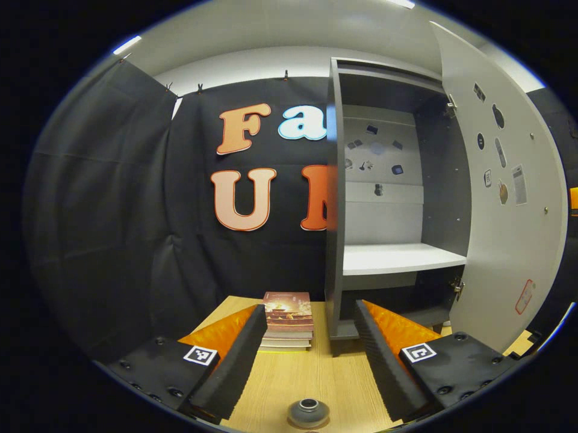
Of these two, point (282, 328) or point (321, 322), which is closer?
point (282, 328)

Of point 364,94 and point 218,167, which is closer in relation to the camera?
point 364,94

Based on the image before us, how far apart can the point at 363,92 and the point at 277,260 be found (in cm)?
82.1

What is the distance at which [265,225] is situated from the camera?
0.820 m

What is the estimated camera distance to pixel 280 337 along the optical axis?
1.409 ft

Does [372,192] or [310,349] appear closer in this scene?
[310,349]

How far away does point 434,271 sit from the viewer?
0.460 m

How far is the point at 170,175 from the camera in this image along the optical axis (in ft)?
2.685

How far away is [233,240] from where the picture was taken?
843 mm

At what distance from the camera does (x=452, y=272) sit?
1.196ft

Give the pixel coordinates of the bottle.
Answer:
[309,412]

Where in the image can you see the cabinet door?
[504, 198]

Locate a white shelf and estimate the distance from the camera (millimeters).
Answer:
(401, 258), 401 millimeters

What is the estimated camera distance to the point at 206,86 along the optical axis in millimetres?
828

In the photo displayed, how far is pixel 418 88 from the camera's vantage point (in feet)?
1.165

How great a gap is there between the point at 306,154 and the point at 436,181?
538 mm

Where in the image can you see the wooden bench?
(309, 375)

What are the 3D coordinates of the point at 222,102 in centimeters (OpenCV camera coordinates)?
(-38.1, -69.8, 82.8)

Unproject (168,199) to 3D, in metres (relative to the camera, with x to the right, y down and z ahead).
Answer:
(-0.601, -0.096, 0.815)

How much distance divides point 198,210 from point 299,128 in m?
0.647

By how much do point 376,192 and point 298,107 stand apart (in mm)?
599
